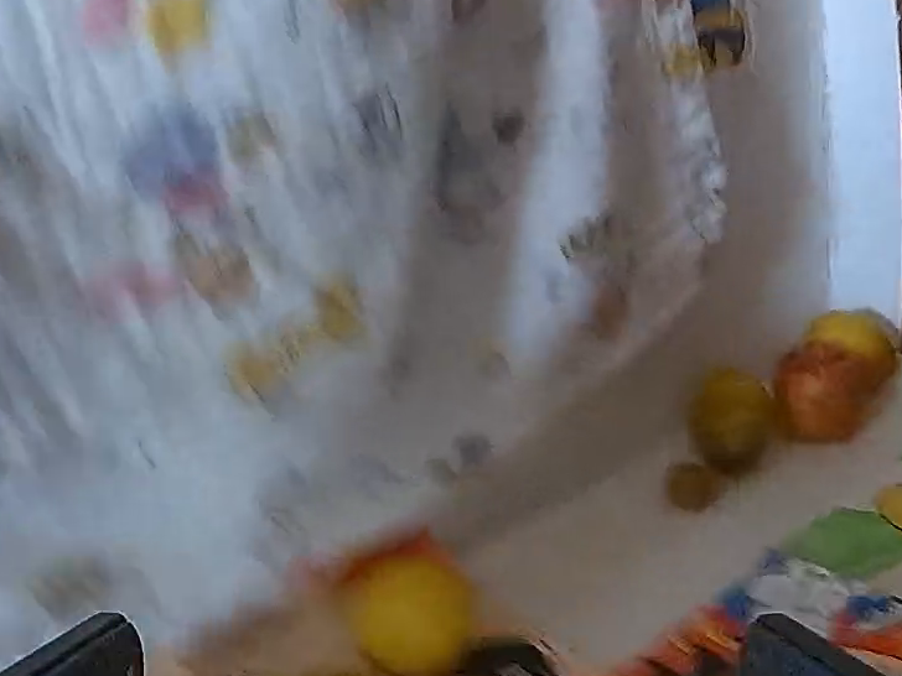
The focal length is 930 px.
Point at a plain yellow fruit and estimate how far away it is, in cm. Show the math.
Pixel: (413, 609)
Edge pixels: (348, 620), (474, 614)
Size in the image = sqrt((474 - 348)**2 + (620 - 614)**2) = 126 px
Real size ~ 5.9 cm
Distance = focal length * real size / size in the image = 930 * 5.9 / 126 = 43.5 cm
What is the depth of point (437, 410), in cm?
46.4
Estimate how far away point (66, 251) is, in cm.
33.0
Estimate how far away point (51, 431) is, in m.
0.347
